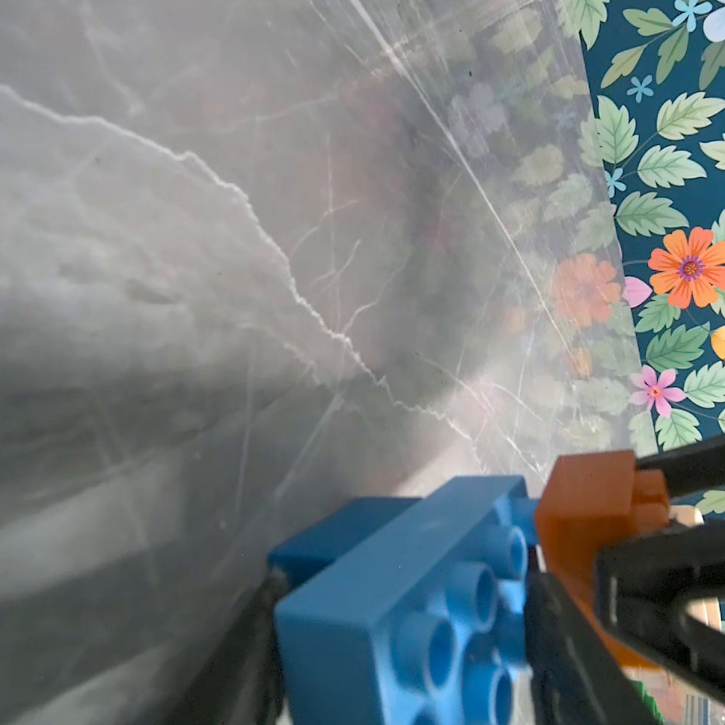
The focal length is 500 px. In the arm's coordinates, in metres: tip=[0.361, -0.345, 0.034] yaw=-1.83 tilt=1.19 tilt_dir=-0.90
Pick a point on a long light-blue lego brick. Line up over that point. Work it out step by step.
Long light-blue lego brick: pixel (404, 609)
Where the gripper would land: (416, 599)
Offset right in the picture ≈ -0.025 m
Offset up in the picture ≈ 0.003 m
Picture right, in the arm's axes = (cos(yaw), sin(yaw)) = (cos(-1.83), sin(-1.83)) = (-0.256, -0.967)
Picture up, in the arm's axes = (-sin(yaw), cos(yaw)) = (0.967, -0.256)
Move = offset right × picture right + offset up × picture up = -0.025 × (-0.256, -0.967) + 0.003 × (0.967, -0.256) = (0.009, 0.023) m
New position = tip + move = (0.361, -0.345) + (0.009, 0.023) = (0.370, -0.322) m
Length of the move = √(0.009² + 0.023²) = 0.025 m
Lined up before the move (within 0.02 m)? 0.025 ≥ 0.02, so no
